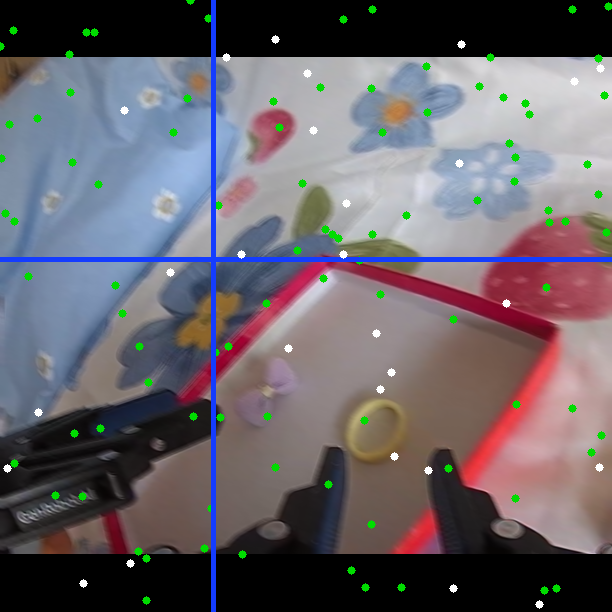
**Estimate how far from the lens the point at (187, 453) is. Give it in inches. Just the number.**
10.9

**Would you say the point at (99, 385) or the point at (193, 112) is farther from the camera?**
point at (193, 112)

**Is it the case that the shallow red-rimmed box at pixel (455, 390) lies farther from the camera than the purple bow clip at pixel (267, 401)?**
no

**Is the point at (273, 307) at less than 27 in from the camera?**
yes

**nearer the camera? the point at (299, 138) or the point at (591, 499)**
point at (591, 499)

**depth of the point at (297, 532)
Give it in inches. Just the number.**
2.9

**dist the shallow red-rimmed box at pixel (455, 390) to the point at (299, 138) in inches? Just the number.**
17.8

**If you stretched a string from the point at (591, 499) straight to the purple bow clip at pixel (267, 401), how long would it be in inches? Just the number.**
8.1

